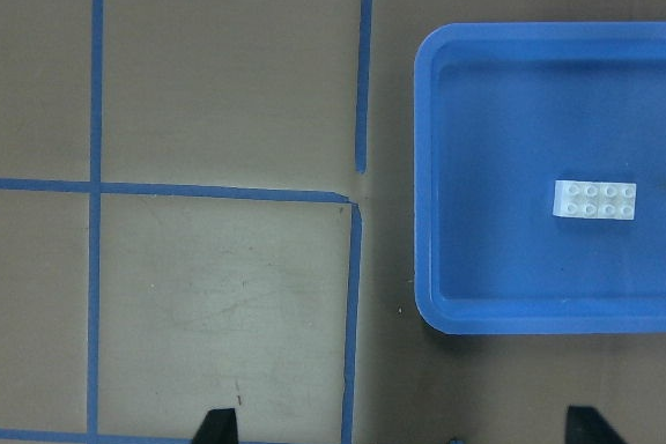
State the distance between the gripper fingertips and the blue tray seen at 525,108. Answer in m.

0.386m.

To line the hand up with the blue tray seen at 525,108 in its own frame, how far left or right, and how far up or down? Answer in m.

0.132m to the right, then 0.122m up.

